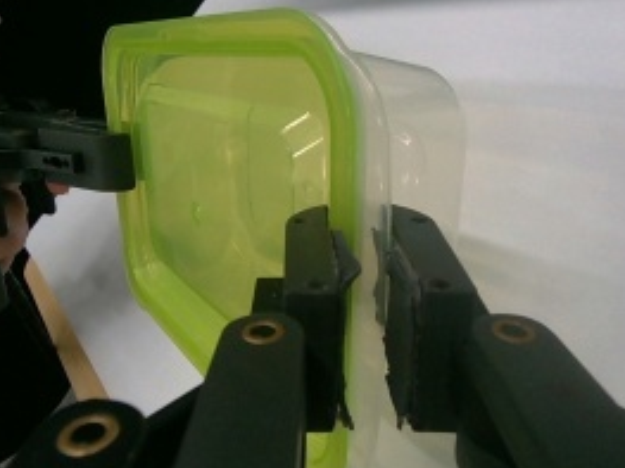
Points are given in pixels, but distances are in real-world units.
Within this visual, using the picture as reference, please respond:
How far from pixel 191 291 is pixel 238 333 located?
0.503ft

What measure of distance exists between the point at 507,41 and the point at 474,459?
7.66 inches

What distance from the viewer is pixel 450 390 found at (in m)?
0.07

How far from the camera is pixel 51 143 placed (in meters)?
0.20

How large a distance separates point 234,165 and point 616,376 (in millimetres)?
132

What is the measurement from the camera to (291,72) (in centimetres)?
14.7

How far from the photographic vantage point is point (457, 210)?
18.9cm

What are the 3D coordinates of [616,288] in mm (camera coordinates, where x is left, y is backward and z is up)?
(-85, -145, -15)

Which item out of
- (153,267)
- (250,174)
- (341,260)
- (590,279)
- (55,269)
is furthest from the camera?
(55,269)

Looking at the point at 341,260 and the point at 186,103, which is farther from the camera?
the point at 186,103

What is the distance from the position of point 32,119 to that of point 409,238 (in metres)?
0.20

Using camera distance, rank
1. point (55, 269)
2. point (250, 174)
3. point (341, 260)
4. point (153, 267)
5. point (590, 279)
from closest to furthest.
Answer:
point (341, 260)
point (590, 279)
point (250, 174)
point (153, 267)
point (55, 269)

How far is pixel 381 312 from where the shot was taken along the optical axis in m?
0.10

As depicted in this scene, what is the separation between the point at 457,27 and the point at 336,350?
0.21 m

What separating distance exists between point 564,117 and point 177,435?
0.17 meters

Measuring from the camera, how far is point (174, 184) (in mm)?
206

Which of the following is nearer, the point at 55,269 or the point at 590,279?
the point at 590,279

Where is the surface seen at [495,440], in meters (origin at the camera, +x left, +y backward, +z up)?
(-0.023, -0.065, -0.026)

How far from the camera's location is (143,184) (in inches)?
8.69

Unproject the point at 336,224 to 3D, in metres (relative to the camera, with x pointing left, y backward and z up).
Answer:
(-0.005, -0.099, 0.002)

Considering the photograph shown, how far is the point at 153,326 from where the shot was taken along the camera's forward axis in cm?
28.3

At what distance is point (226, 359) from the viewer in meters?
0.07

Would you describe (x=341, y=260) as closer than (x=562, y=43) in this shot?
Yes
